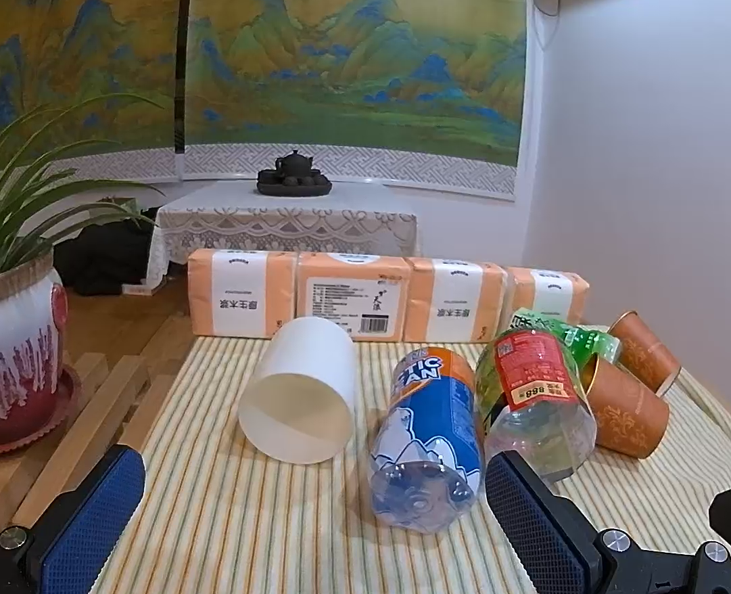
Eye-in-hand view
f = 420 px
Is a blue-labelled bottle visible? Yes or no?
=> yes
Is pixel (434,175) more in the foreground than the red-labelled bottle? Yes or no? If it isn't there, say 'None'.
=> no
What's the length of the vector from pixel (575,367) to the white paper cup located at (304,396)? If it isn't there, say 'None'.
=> approximately 19.8 centimeters
Which is farther away in this picture, pixel (223,442) or pixel (159,38)?
=> pixel (159,38)
